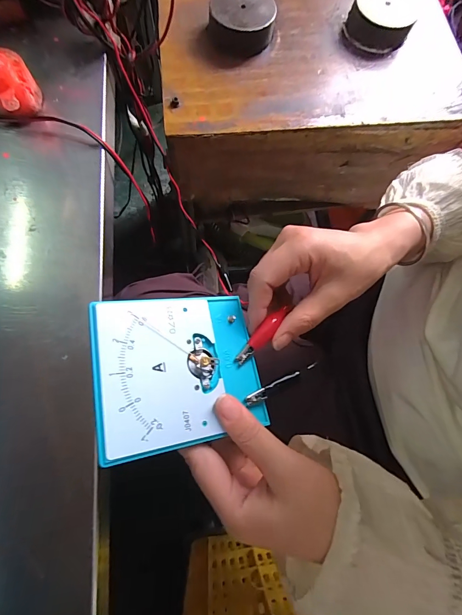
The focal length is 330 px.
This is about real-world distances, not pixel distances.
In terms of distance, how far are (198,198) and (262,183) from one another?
0.113 metres

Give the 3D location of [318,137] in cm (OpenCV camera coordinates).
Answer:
(12.1, -24.0, 44.9)

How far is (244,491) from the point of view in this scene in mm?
215

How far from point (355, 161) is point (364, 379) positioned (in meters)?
0.341

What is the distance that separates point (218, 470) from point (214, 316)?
103mm

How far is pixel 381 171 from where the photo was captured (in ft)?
1.802

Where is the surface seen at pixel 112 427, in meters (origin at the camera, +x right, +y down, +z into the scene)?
(-0.068, 0.067, 0.193)

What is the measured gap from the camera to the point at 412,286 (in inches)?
14.17

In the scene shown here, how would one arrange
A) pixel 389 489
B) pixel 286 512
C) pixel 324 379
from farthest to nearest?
pixel 324 379
pixel 389 489
pixel 286 512

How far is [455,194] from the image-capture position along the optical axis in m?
0.296

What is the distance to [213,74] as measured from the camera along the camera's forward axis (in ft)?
1.434

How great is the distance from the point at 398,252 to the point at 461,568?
0.212 metres

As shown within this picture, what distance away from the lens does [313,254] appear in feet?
0.786

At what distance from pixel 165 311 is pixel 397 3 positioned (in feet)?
1.997

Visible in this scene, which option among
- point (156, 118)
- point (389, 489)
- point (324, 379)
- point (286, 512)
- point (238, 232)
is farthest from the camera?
point (156, 118)

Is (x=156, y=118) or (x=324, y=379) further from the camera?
(x=156, y=118)

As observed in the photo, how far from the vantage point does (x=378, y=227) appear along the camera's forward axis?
0.290 m

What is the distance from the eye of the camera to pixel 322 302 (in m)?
0.252

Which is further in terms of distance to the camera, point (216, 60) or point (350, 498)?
point (216, 60)

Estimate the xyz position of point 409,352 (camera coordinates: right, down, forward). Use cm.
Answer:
(18.7, 4.4, 36.0)

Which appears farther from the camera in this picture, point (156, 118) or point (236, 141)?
point (156, 118)

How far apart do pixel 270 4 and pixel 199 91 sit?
16.3 centimetres

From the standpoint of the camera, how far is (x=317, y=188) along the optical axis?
587 millimetres
